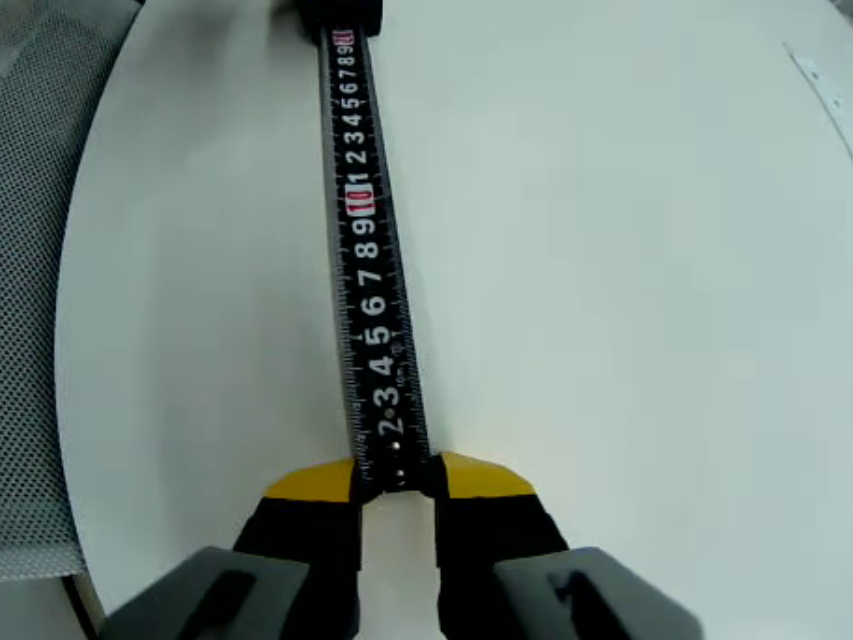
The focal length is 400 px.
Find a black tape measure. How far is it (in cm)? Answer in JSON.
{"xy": [383, 394], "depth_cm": 11.7}
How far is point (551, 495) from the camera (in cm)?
11.9
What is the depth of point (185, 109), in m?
0.180
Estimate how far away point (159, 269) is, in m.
0.153
